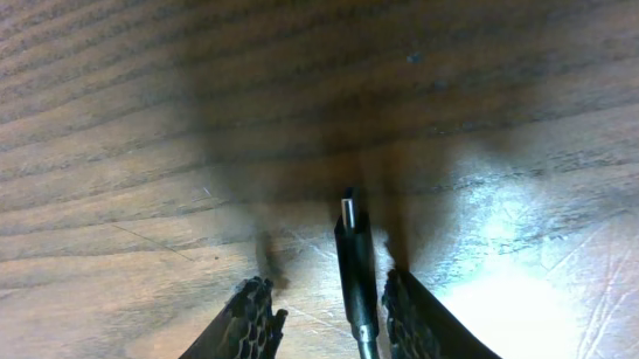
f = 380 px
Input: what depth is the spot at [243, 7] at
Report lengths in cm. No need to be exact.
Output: 7 cm
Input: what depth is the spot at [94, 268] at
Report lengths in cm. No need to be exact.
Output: 11 cm
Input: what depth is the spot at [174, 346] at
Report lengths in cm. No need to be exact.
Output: 12 cm
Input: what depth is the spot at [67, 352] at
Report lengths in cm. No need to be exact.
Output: 14 cm
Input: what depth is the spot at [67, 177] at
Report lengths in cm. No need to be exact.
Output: 9 cm
